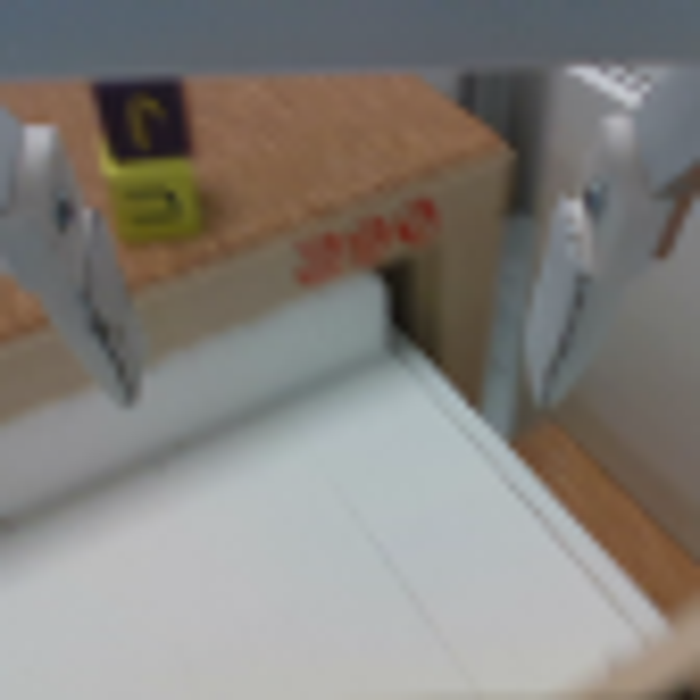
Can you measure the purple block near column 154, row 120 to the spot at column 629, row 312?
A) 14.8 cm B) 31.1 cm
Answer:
B)
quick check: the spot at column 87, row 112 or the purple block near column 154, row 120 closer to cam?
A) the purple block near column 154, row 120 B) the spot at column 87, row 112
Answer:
A)
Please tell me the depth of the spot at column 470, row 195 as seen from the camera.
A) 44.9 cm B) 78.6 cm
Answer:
A)
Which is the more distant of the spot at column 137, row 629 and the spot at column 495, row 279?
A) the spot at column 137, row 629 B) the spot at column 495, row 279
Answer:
B)
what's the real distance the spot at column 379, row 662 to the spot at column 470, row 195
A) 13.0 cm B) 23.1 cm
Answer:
B)
